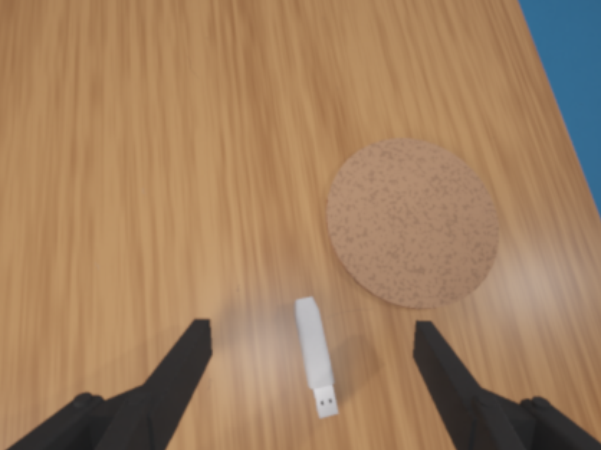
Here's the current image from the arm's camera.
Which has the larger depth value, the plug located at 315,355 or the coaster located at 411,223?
The coaster
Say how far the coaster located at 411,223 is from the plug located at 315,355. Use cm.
8.3 centimetres
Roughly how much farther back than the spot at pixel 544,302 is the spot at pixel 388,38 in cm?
4.5 centimetres
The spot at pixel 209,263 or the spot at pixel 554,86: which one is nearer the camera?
The spot at pixel 209,263
